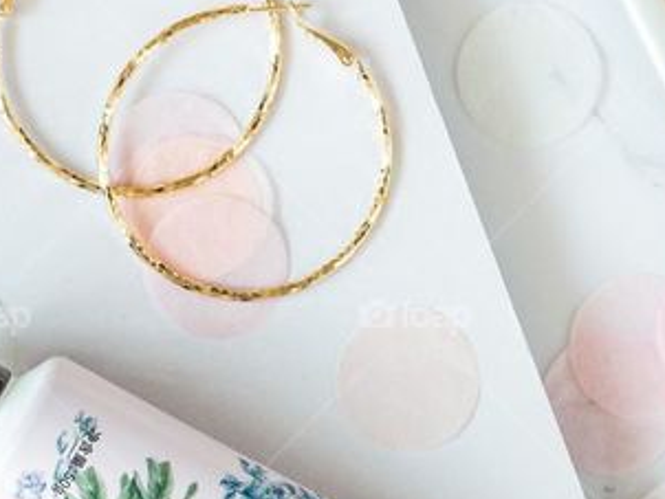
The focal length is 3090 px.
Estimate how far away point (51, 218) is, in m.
0.497
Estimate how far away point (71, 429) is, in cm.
47.5
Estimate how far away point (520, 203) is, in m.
0.506
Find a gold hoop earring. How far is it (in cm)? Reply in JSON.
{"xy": [131, 194], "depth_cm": 49.7}
